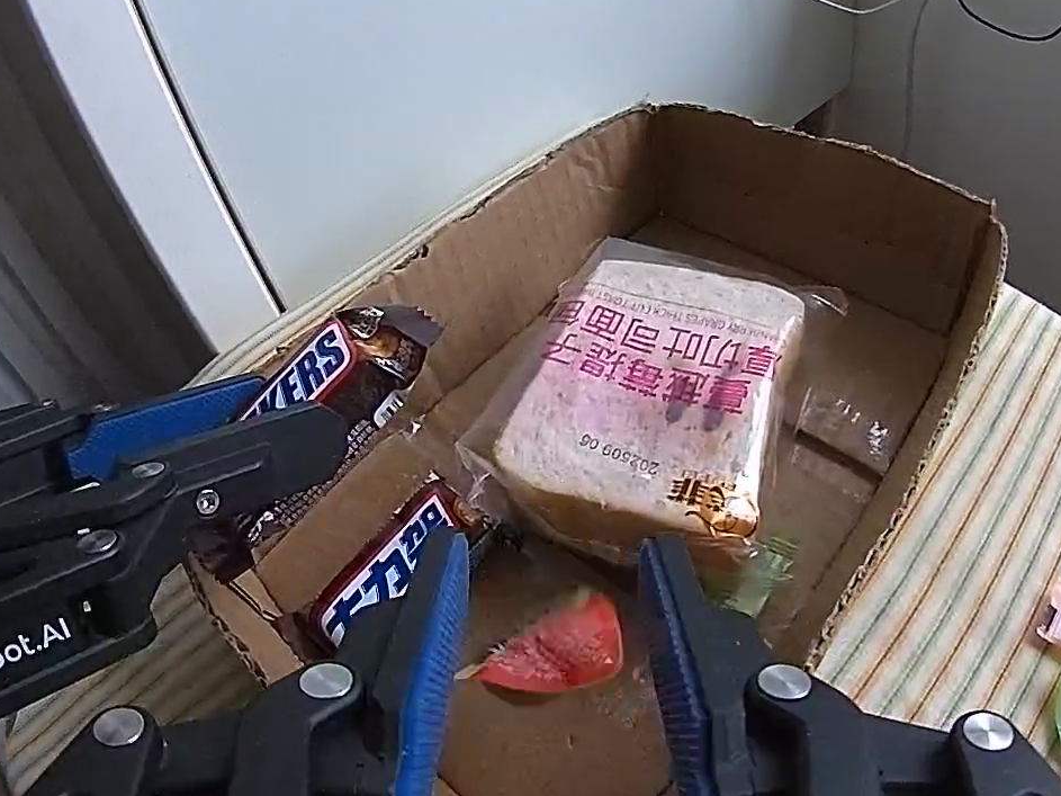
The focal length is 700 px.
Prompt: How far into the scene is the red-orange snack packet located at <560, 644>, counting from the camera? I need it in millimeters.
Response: Along the camera's viewing axis, the red-orange snack packet located at <560, 644> is 190 mm out.

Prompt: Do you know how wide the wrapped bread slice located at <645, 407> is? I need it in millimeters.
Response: The width across the wrapped bread slice located at <645, 407> works out to 82 mm.

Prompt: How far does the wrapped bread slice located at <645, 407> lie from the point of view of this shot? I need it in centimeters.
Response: The wrapped bread slice located at <645, 407> appears at a camera distance of 19.8 cm.

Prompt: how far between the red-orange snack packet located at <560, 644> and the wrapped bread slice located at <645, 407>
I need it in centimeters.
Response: In the real scene, the red-orange snack packet located at <560, 644> and the wrapped bread slice located at <645, 407> are separated by 7.3 cm, point to point.

